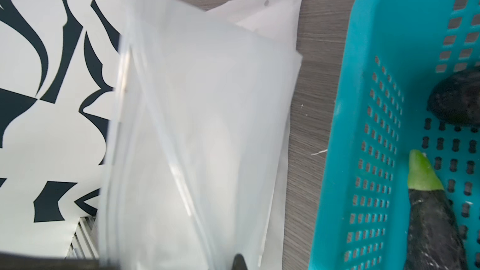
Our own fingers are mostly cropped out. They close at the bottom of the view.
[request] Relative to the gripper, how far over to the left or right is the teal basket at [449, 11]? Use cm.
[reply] right: 13.1
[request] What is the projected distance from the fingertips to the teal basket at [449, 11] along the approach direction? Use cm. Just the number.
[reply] 8.9
